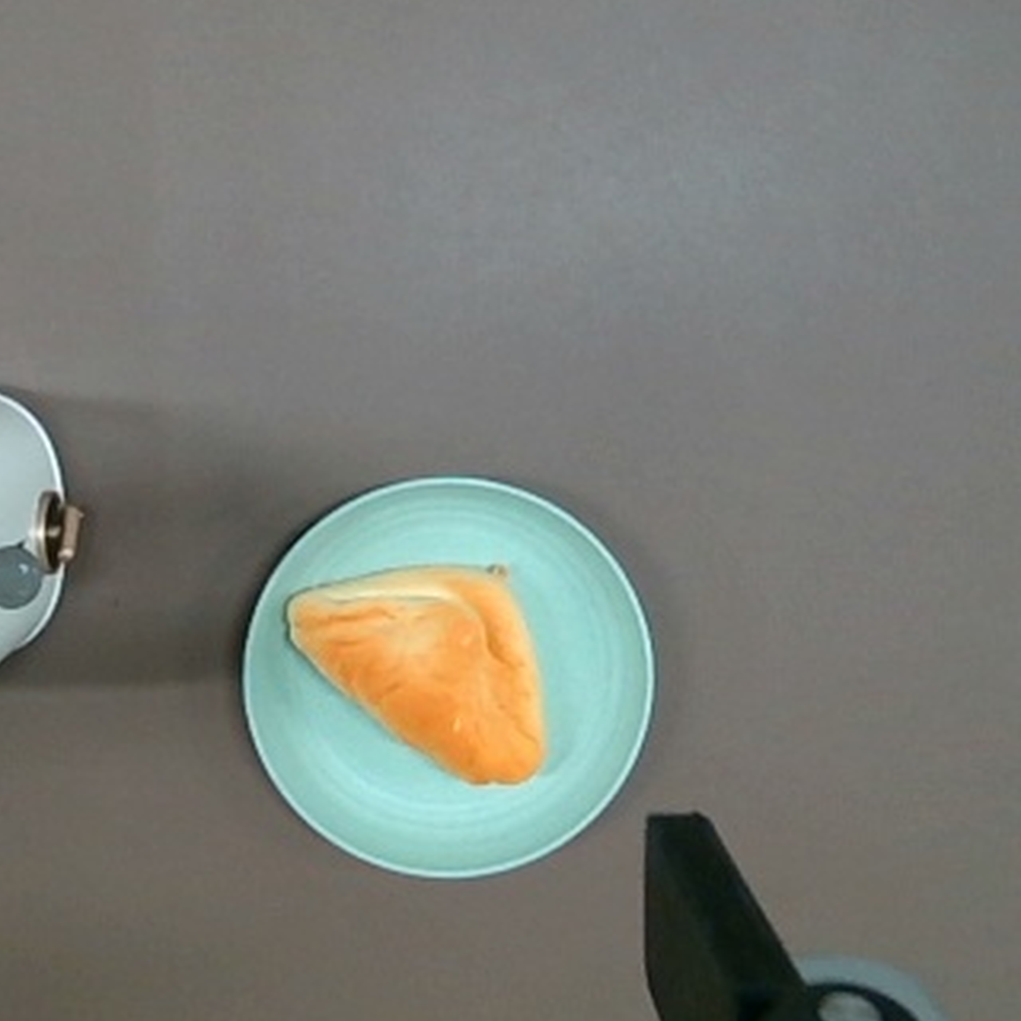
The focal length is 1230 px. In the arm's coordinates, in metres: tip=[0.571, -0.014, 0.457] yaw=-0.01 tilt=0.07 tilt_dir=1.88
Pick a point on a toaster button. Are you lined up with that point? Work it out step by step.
Toaster button: at (11, 572)
Where the gripper would land: (379, 440)
Gap right in the picture: about -0.141 m
Gap up in the picture: about -0.033 m
Picture right, in the arm's axes = (cos(yaw), sin(yaw)) = (cos(-0.01), sin(-0.01)) = (1.000, -0.010)
Picture up, in the arm's axes = (-sin(yaw), cos(yaw)) = (0.010, 1.000)
Move = gap right * picture right + gap up * picture up = -0.141 * (1.000, -0.010) + (-0.033) * (0.010, 1.000) = (-0.141, -0.032) m
Goal = tip + move = (0.571, -0.014) + (-0.141, -0.032) = (0.430, -0.046) m
Length of the move = sqrt((-0.141)^2 + (-0.032)^2) = 0.145 m
Lined up (within 0.02 m)? 0.145 >= 0.02, so no
